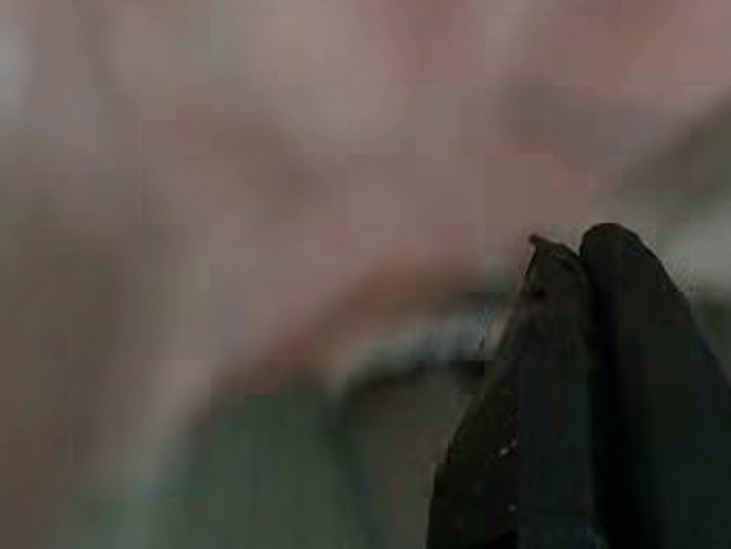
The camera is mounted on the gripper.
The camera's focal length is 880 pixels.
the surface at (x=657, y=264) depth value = 8.8 cm
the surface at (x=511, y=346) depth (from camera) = 8.2 cm
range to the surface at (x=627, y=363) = 7.5 cm
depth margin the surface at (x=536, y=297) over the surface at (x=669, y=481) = 2.1 cm
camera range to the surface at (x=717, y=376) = 7.5 cm
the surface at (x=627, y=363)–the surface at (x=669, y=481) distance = 1.3 cm
